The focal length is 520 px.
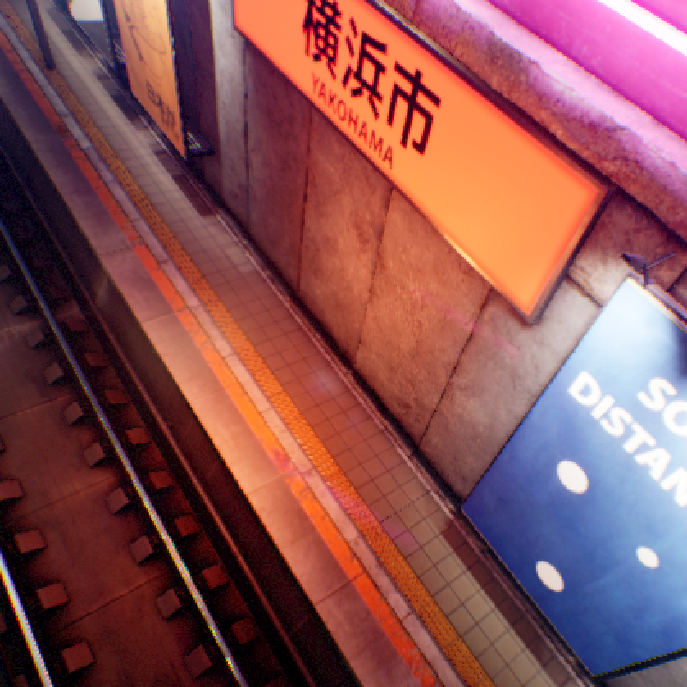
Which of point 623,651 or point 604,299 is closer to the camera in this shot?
point 604,299

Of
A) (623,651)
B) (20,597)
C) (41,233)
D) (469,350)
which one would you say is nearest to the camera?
(623,651)

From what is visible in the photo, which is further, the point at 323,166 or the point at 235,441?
the point at 235,441

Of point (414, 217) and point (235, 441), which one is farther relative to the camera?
point (235, 441)

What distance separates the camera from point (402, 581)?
757 cm

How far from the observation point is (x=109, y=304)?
11684mm

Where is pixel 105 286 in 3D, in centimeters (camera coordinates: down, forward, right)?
(-109, 1175, -479)

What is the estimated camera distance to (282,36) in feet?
25.6

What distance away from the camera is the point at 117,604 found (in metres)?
8.20

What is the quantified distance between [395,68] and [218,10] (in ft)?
15.9

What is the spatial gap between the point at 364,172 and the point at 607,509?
529 centimetres

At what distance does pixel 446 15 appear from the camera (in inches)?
202

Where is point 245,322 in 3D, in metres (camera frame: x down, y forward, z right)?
(-0.35, 10.62, -1.84)

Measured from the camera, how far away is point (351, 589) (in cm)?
746

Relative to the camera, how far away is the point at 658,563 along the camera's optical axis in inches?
171

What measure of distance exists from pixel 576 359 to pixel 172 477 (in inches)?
299

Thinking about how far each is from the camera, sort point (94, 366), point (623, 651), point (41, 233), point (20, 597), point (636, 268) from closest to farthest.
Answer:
point (636, 268) < point (623, 651) < point (20, 597) < point (94, 366) < point (41, 233)

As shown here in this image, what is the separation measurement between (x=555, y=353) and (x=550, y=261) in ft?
3.53

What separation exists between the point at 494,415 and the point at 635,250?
3.06 meters

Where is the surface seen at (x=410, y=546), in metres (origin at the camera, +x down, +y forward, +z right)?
(3.24, 7.95, 1.07)

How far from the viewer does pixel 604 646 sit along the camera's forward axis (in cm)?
536

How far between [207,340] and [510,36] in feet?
23.8

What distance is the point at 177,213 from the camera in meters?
12.4
